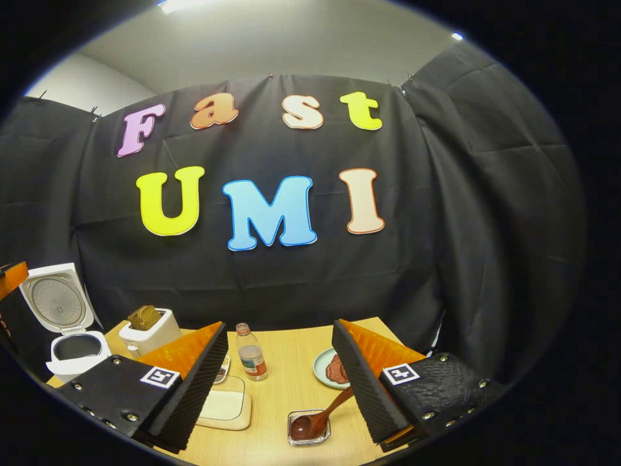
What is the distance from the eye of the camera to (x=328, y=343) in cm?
61.6

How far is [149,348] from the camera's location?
363 millimetres

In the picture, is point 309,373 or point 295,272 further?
point 295,272

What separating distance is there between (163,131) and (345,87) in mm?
1013

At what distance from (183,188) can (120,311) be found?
0.759 metres

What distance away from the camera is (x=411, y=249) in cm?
88.9

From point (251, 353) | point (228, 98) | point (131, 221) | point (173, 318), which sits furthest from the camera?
point (228, 98)

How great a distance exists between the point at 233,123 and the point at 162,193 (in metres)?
0.478

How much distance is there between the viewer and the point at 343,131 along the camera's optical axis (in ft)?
2.931

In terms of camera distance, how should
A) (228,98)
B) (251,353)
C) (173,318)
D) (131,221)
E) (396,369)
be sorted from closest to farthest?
(396,369)
(251,353)
(173,318)
(131,221)
(228,98)

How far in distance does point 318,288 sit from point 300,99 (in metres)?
1.038

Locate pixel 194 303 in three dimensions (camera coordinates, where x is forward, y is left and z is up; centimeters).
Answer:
(75.7, 49.1, -35.1)

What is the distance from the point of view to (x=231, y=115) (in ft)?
2.576

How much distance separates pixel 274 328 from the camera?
2.680ft

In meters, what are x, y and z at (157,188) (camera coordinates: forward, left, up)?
(0.696, 0.638, 0.224)

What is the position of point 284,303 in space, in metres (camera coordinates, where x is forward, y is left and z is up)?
(0.823, 0.099, -0.334)

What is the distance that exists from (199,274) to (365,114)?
1.203 metres

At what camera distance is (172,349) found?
0.082 metres

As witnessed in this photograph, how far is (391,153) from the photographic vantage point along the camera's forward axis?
91.1cm

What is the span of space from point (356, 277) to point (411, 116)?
1051mm

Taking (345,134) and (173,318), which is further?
(345,134)

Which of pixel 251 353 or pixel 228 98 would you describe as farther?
pixel 228 98

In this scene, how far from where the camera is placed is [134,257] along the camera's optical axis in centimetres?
66.8
